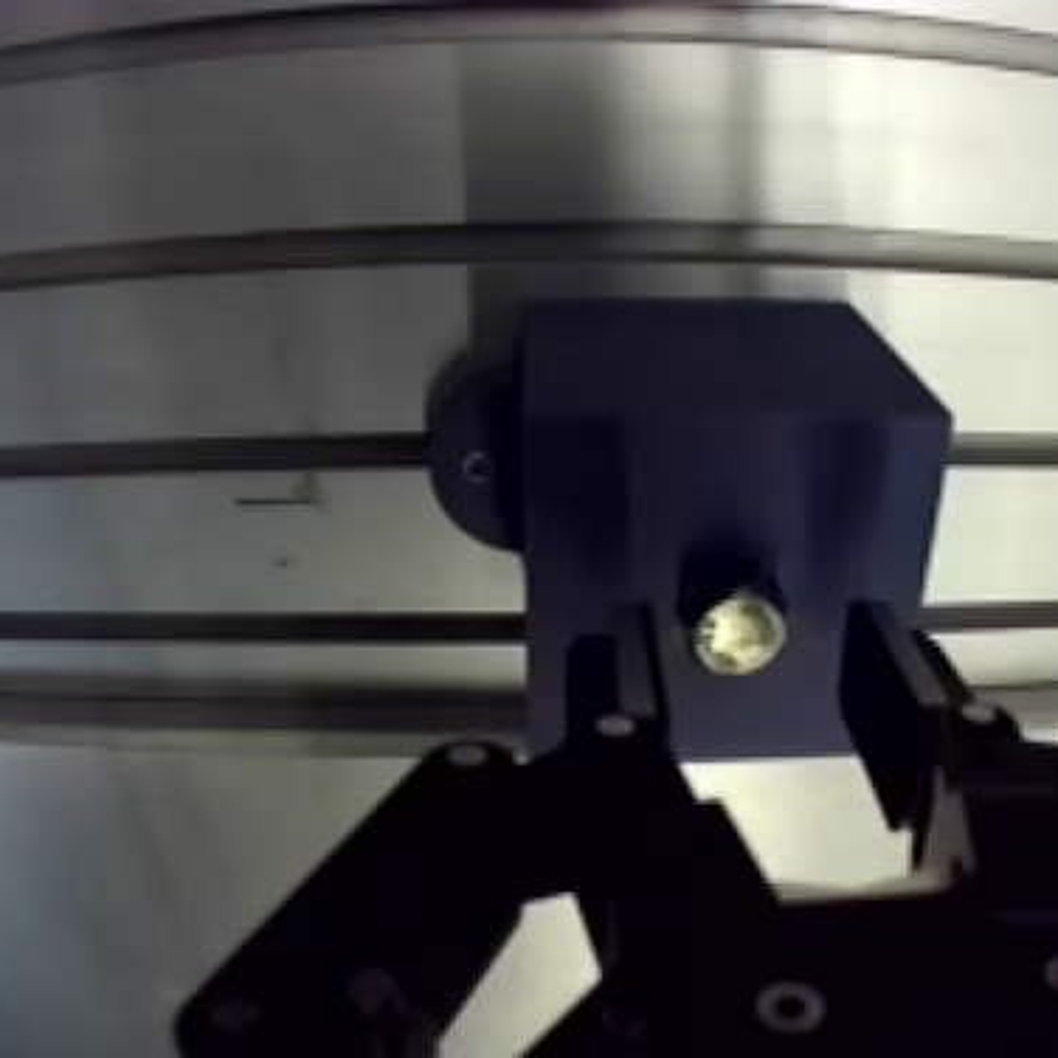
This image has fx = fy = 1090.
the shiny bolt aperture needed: 0.6 inches
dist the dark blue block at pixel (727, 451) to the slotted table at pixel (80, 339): 6.2 inches
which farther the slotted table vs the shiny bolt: the slotted table
